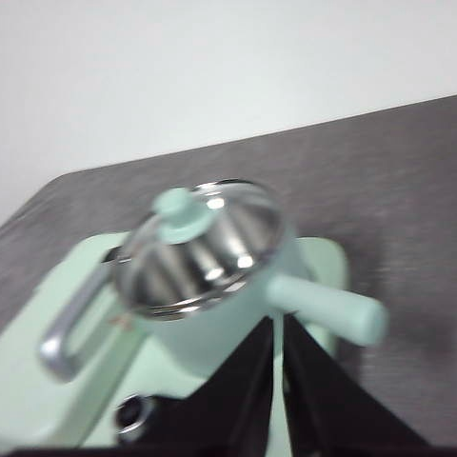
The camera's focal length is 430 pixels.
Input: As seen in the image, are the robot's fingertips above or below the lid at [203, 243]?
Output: below
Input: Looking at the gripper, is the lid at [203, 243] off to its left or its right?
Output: left
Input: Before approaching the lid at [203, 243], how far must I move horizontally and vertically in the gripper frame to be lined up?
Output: left by 5.8 cm; down by 6.1 cm
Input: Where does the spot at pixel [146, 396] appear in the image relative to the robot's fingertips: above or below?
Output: below
